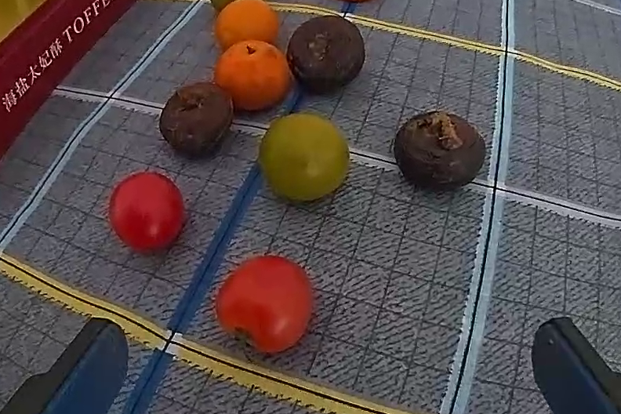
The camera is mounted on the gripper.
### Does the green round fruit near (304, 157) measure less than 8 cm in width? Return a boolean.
true

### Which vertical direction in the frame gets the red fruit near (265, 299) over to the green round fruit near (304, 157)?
up

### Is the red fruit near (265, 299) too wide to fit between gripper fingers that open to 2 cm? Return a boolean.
true

